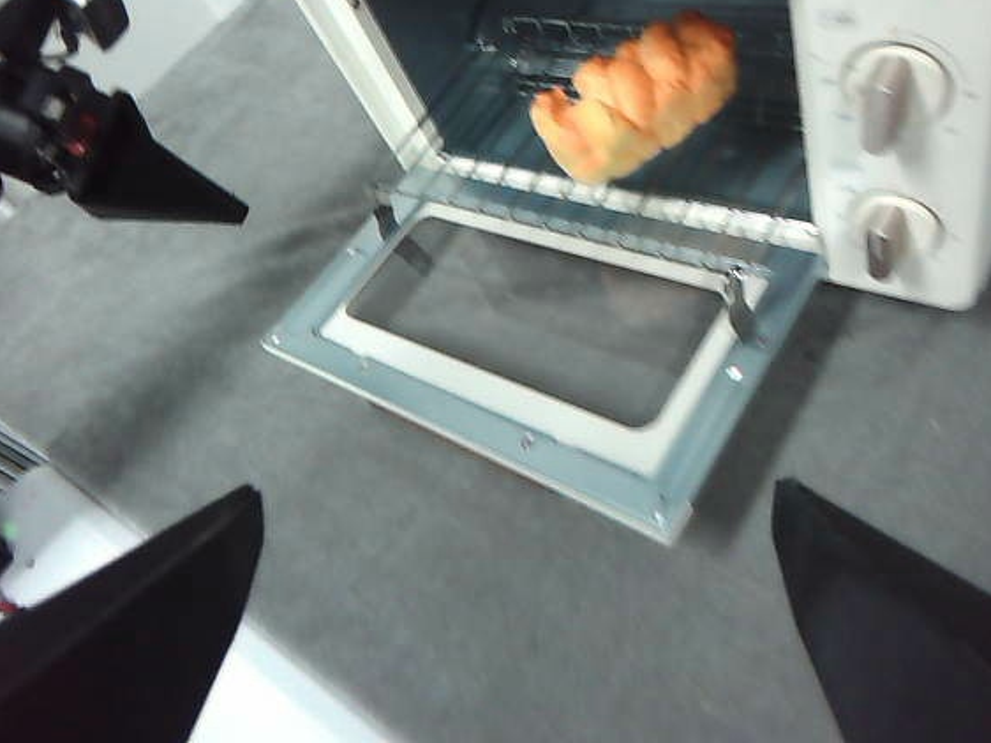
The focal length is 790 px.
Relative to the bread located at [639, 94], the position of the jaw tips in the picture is lower.
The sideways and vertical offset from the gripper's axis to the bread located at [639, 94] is 5.9 cm right and 3.3 cm up.
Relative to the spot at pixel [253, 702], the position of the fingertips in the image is higher.
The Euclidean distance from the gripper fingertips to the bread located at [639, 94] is 30.5 cm.
